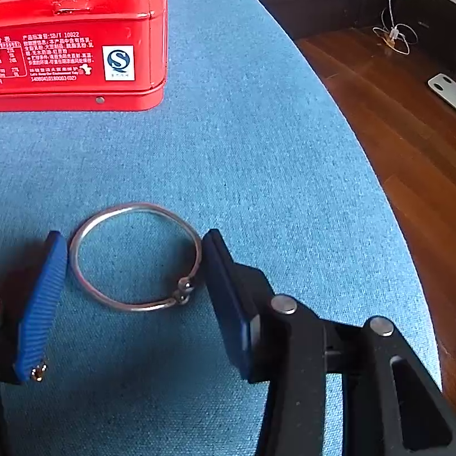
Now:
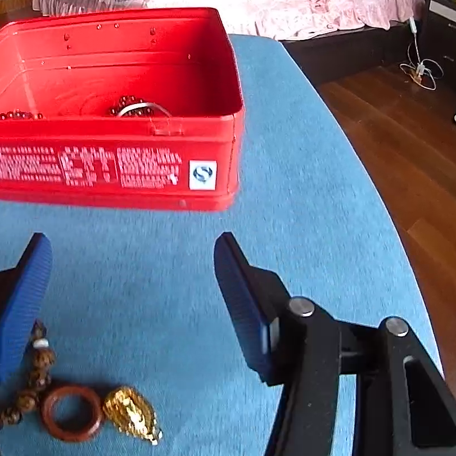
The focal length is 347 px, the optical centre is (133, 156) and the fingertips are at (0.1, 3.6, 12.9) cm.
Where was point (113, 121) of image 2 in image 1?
[16, 2]
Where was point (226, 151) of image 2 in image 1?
[143, 31]
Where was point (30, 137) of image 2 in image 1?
out of view
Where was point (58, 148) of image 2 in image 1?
out of view
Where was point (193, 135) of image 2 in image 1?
[103, 12]
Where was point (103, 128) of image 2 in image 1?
[7, 12]
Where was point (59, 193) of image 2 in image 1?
out of view
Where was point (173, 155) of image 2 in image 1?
[83, 38]
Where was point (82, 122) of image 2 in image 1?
out of view
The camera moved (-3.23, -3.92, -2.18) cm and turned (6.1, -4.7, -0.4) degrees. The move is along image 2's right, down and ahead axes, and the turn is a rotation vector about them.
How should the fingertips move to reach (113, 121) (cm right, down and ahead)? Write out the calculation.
Match in image 1: (16, 2)
Lens distortion: too large to triangulate
Depth by eye ≈ 17.9 cm
Right of the camera = (x - centre x) * depth / focal length = (113 - 133) * 17.9 / 347 = -1.0 cm
Down from the camera = (y - centre y) * depth / focal length = (121 - 156) * 17.9 / 347 = -1.8 cm
Offset = (right, down, depth) - fingertips = (-1.0, -1.8, 17.9) - (0.1, 3.6, 12.9) = (-1.1, -5.4, 5.0) cm
Would closing now pinch that exact spot? no
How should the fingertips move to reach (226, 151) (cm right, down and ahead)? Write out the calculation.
Match in image 1: (143, 31)
Lens distortion: small
Corrected for the turn = (143, 31) rotated by (-6.1, 4.7, 0.4) degrees = (172, 71)
Disparity in y = 71 - 151 = -80 px
Pixels from centre = 71 - 156 = -85 px
Depth = (focal length * move down - pixels from centre * move ahead) / disparity = (347 * (-3.92) - (-85) * (-2.18)) / (-80) = (-1360.24 - 185.3) / (-80) = -1545.54 / (-80) = 19.3 cm
Right of the camera = (x - centre x) * depth / focal length = (226 - 133) * 19.3 / 347 = 5.2 cm
Down from the camera = (y - centre y) * depth / focal length = (151 - 156) * 19.3 / 347 = -0.3 cm
Offset = (right, down, depth) - fingertips = (5.2, -0.3, 19.3) - (0.1, 3.6, 12.9) = (5.1, -3.9, 6.4) cm
Would closing now pinch that exact spot? no
